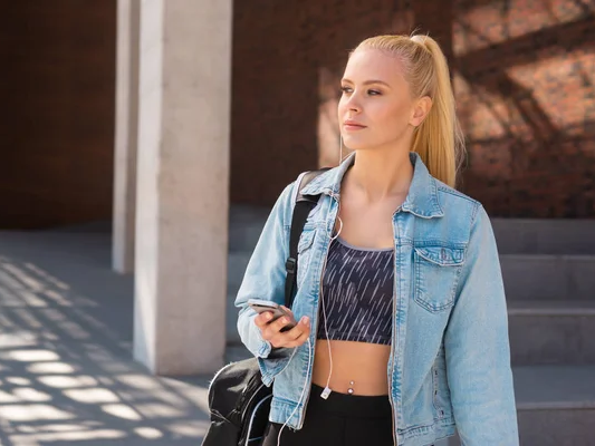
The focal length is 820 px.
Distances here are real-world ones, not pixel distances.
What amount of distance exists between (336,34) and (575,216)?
5.63 metres

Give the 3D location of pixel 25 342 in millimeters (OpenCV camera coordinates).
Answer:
(-2265, 998, 6786)

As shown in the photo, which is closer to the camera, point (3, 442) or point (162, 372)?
point (3, 442)

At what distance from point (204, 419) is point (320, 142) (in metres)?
8.18

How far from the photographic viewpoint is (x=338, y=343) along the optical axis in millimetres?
2128

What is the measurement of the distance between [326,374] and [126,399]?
3.60 m

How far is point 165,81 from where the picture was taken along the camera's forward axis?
19.8ft

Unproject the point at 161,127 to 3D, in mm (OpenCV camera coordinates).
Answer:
(-999, -700, 5998)

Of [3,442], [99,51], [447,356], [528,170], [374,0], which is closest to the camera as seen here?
[447,356]

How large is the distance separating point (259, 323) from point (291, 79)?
470 inches

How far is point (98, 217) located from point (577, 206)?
11713 mm

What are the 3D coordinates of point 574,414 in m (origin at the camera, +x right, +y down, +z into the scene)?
(1.50, 1.04, 4.45)

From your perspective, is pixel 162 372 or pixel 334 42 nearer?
pixel 162 372

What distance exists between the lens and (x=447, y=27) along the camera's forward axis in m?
10.4

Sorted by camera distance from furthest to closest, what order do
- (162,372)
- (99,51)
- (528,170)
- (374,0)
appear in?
1. (99,51)
2. (374,0)
3. (528,170)
4. (162,372)

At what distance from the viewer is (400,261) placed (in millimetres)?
2081

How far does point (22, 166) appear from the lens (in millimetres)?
17425

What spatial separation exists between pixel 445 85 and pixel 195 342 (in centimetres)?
429

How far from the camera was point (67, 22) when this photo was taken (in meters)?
17.8

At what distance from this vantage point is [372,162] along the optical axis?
225 cm

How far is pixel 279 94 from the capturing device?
13.8 m

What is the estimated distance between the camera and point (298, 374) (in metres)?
2.11

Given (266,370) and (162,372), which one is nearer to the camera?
(266,370)
